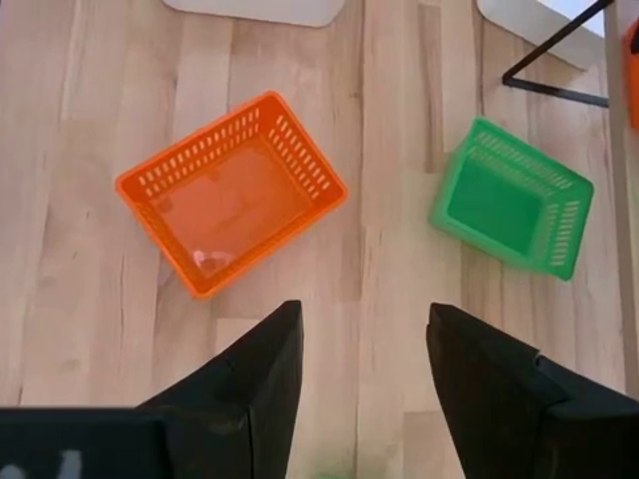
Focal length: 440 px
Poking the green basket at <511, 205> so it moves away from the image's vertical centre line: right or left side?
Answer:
left
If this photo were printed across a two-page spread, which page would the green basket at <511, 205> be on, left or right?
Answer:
right
